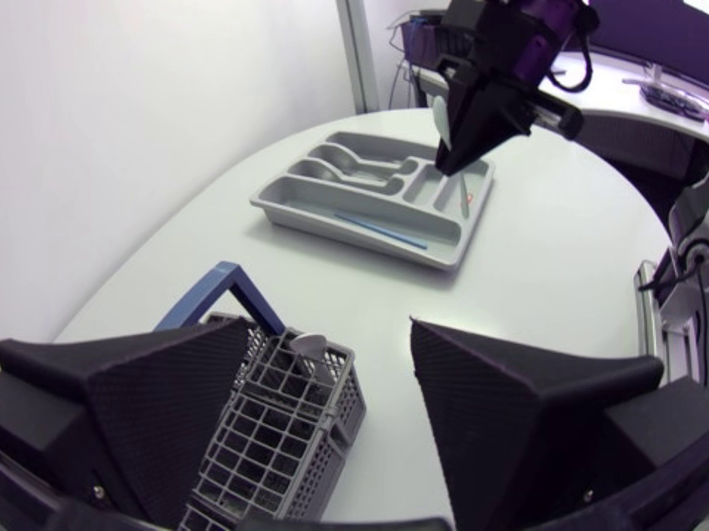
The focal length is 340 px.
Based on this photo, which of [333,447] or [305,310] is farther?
[305,310]

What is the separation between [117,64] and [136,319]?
1.620 ft

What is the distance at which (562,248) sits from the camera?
43.5 cm

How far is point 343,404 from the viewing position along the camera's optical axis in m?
0.251

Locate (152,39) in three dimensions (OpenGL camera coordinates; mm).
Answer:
(-422, 467, -485)

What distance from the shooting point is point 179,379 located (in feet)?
0.217

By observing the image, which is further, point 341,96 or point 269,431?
point 341,96

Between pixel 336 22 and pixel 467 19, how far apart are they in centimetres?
108.6

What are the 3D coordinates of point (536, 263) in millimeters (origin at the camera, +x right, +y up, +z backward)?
(260, -1, -428)

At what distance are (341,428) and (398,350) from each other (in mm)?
142

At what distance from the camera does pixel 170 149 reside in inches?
24.95

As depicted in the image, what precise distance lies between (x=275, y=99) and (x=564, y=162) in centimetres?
79.2

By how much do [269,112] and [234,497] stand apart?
36.78 inches

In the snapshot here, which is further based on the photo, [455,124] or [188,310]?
[455,124]

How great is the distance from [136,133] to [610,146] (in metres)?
2.108

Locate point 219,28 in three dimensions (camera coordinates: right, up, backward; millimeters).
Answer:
(-330, 576, -620)

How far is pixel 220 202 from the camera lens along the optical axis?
0.673m

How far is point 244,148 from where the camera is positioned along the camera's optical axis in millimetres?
833

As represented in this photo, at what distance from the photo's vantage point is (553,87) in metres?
0.937

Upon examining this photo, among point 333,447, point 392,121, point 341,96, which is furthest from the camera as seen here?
point 341,96

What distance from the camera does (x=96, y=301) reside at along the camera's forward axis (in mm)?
507

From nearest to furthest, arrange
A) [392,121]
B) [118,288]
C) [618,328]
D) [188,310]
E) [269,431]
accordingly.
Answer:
[188,310]
[269,431]
[618,328]
[118,288]
[392,121]

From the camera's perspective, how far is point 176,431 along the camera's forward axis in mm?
64
